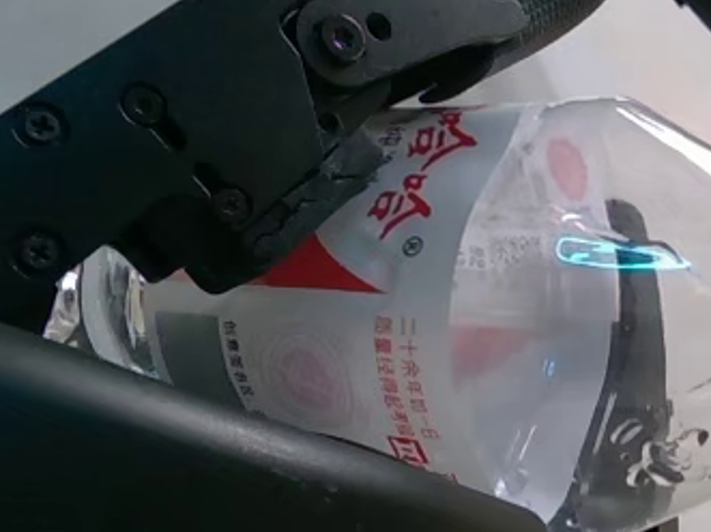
[INFO] point 709,294 z-depth (cm): 9
[INFO] point 651,434 observed depth (cm): 9
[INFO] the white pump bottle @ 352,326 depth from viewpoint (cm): no white pump bottle visible
[INFO] the bottle @ 647,322 depth estimate (cm): 9
